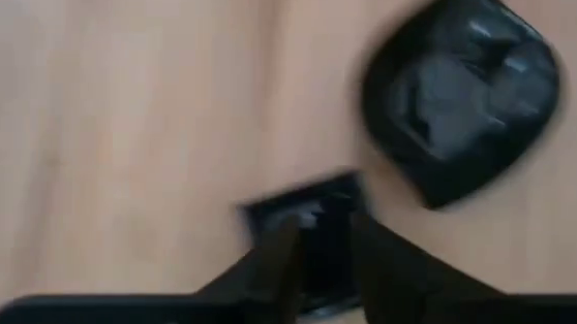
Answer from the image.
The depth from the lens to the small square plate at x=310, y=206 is 16 centimetres.
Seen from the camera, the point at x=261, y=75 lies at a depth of 19 centimetres.
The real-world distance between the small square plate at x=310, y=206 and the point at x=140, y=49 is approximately 14 centimetres.
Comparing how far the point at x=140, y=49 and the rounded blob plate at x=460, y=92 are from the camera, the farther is the point at x=140, y=49.
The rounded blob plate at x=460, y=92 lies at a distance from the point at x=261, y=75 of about 10 centimetres.
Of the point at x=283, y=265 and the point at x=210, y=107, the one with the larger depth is the point at x=210, y=107.
